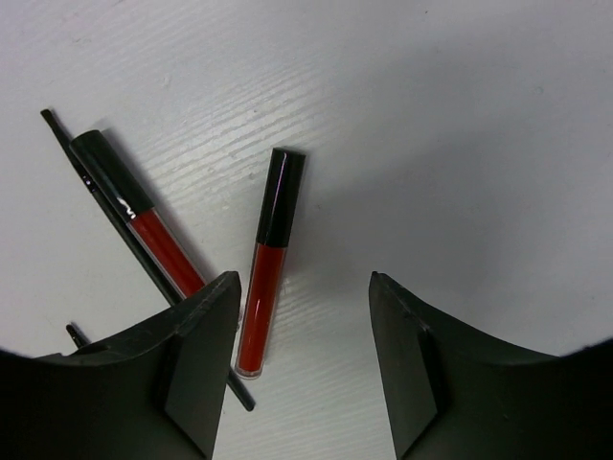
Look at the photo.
Operator: From where this photo was taken, how far away is the red lip-gloss tube seen at x=285, y=168 (inches)? A rough figure will do.
Robot: About 6 inches
Operator: Confirm or deny: the red lip-gloss tube seen at x=285, y=168 is wider than 0.9 inches. Yes or no?
Robot: No
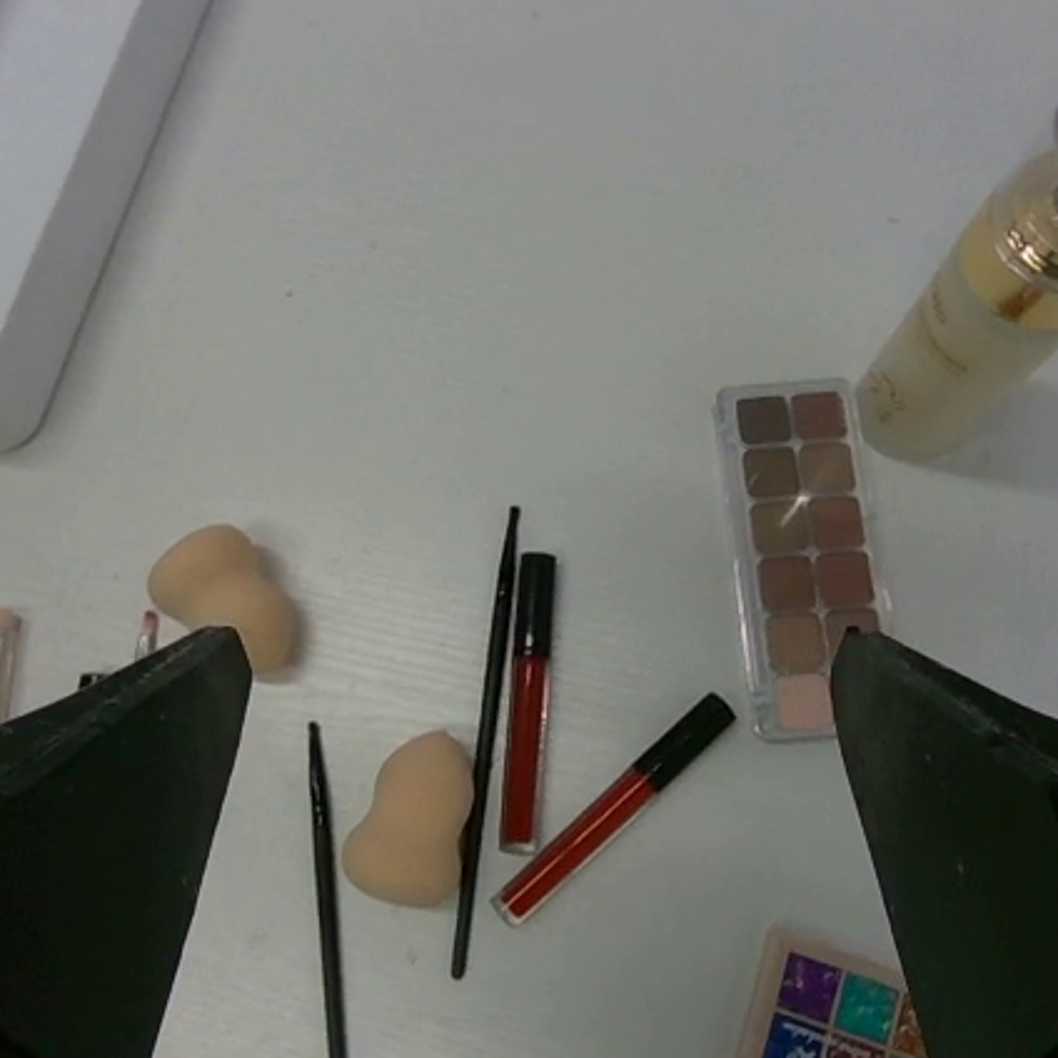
Operator: From where this photo was taken, how far away is the black pencil seen at x=505, y=565 (inches)? A rough figure will do.
Robot: About 14 inches
Operator: Confirm or deny: the nude palette seen at x=809, y=590 is wider than 5 inches. Yes or no?
Robot: No
